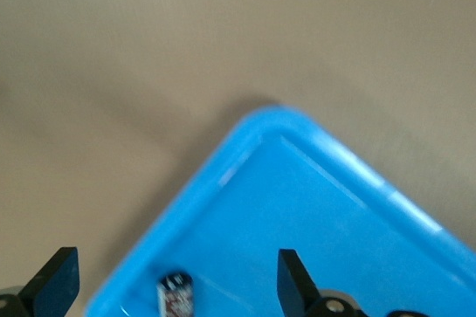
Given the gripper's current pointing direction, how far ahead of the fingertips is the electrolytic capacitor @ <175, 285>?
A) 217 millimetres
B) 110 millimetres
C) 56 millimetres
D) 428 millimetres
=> B
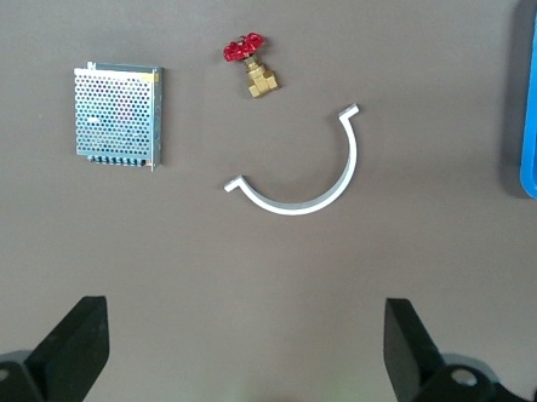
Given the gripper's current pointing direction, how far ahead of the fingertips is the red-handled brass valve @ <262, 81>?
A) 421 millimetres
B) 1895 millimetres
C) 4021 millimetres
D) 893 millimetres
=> A
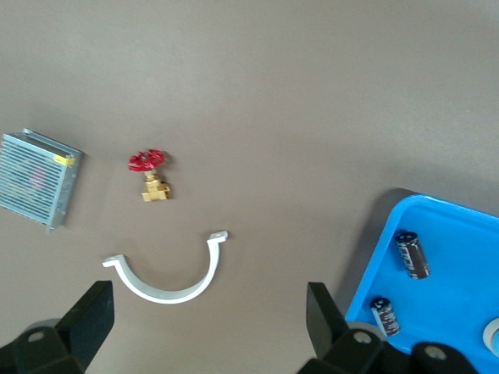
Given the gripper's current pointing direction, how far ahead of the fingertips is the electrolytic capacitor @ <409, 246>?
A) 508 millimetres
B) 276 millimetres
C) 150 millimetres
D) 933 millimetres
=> B
